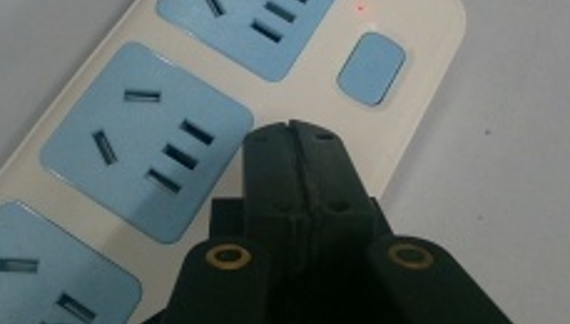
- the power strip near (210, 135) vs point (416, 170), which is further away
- Of the power strip near (210, 135) and point (416, 170), the one farther from the camera is point (416, 170).
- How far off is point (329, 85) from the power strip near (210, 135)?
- Taking depth into account, the power strip near (210, 135) and point (329, 85) are 3.0 centimetres apart.
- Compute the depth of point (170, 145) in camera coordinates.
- Measured from the camera, point (170, 145) is 11.3 centimetres away.
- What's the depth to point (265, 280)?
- Point (265, 280) has a depth from the camera of 6.8 centimetres.
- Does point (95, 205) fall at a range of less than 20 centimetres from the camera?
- yes
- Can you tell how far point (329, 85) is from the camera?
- Looking through the camera, point (329, 85) is about 12.3 centimetres away.
